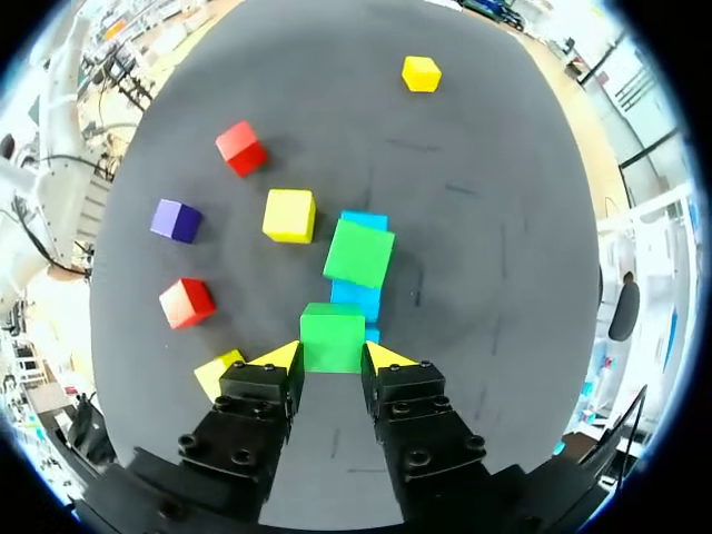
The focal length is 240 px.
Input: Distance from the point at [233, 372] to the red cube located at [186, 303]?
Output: 10.1 cm
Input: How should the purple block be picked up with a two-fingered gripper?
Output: Align the fingers with two opposite side faces of the block and close them gently before lifting.
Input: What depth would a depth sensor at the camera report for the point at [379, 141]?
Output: 18.7 cm
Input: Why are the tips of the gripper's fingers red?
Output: They are yellow, not red.
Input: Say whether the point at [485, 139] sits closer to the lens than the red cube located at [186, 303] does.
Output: no
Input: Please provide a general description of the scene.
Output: A black gripper with yellow fingertips reaches over a dark grey work surface on which colourful blocks are scattered. Some of the blocks are grouped near the gripper, while others lie apart from one another. A cluttered, brightly lit room is visible around the edges of the surface.
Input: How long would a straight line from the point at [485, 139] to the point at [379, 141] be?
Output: 11.9 cm
